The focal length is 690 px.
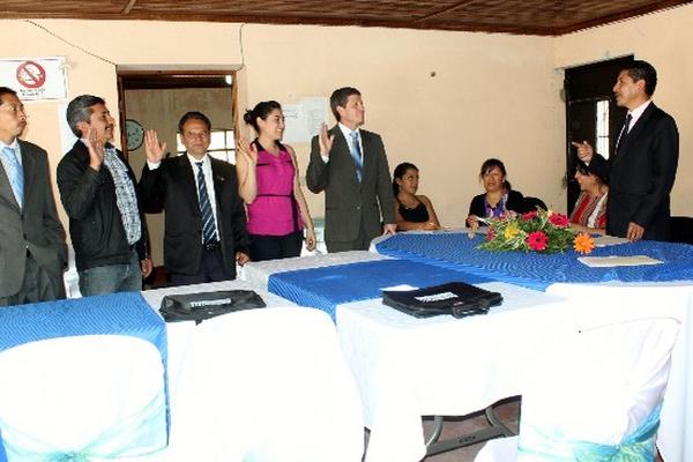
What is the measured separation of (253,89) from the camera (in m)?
5.26

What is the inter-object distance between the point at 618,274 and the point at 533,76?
4143 mm

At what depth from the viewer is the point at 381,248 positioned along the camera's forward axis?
3379 mm

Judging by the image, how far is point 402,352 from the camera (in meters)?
1.89

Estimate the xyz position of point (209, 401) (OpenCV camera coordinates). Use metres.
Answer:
(-0.32, 0.40, 1.63)

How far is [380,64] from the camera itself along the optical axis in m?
5.65

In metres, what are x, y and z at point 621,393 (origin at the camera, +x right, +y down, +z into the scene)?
(0.62, 0.36, 1.55)

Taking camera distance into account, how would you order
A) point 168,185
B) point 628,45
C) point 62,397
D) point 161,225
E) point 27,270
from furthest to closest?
point 161,225 → point 628,45 → point 168,185 → point 27,270 → point 62,397

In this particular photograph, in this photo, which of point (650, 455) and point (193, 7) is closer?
point (650, 455)

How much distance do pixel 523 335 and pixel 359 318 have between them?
501 millimetres

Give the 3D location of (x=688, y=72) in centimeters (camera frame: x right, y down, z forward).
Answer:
(251, -117, 510)

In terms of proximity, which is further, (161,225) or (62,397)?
(161,225)

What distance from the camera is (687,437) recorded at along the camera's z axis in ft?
7.43

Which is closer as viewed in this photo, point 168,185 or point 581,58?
point 168,185

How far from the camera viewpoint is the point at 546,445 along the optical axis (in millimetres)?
1541

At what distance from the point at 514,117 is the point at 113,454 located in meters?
5.31

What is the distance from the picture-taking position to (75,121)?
319cm

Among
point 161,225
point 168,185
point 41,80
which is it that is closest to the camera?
point 168,185

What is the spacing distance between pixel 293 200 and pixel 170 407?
2069 millimetres

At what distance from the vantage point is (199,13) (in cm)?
495

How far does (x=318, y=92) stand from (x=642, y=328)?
4.21 m

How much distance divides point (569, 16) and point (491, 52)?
0.73 m

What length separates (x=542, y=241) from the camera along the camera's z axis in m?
2.94
